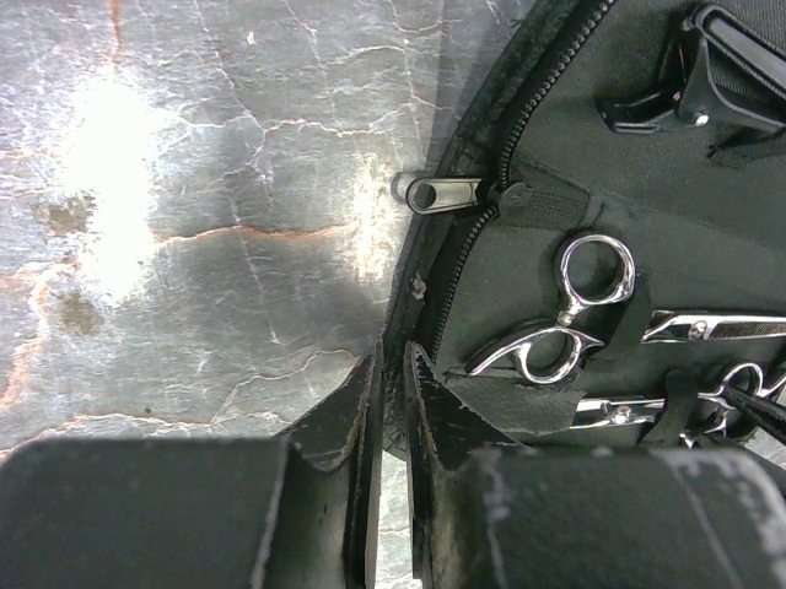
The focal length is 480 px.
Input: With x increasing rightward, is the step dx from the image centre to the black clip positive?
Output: Yes.
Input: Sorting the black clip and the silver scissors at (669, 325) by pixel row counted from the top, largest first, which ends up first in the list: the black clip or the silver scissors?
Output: The silver scissors.
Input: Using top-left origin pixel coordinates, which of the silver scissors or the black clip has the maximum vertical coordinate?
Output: The silver scissors.
